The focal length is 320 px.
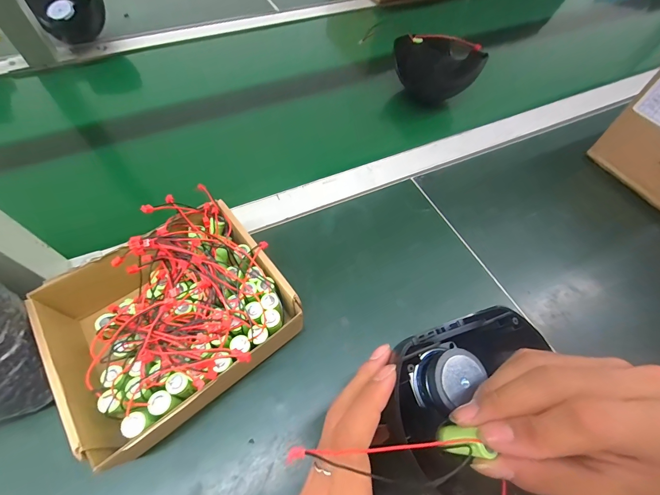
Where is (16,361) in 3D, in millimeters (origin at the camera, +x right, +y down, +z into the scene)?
(-216, 79, 217)

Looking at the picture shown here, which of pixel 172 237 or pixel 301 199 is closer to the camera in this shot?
pixel 172 237

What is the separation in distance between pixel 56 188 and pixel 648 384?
90.4 cm

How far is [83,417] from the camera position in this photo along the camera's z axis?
7.88 inches

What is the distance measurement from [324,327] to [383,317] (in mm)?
57

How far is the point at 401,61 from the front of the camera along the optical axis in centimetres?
47.5

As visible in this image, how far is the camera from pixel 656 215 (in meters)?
0.377

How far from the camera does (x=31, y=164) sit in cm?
61.3

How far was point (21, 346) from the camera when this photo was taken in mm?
221

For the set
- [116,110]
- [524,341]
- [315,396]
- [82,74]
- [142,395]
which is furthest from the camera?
[116,110]

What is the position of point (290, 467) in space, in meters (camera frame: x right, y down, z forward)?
(-0.029, 0.162, 0.232)

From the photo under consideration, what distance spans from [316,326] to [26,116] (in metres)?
0.684

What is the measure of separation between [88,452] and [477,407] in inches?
9.08

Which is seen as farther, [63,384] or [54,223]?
[54,223]

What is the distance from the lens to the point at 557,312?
0.307 metres

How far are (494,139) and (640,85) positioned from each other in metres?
0.157

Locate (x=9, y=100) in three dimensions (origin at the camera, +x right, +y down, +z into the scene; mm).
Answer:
(-556, -256, 549)

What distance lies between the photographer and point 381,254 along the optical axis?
0.325 meters

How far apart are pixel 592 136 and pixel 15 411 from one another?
663 mm

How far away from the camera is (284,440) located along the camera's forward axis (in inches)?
9.41

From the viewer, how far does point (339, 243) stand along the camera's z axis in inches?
12.85

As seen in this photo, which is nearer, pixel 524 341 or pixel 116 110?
pixel 524 341

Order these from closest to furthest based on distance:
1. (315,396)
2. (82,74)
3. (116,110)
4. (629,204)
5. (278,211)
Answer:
(315,396)
(278,211)
(629,204)
(82,74)
(116,110)
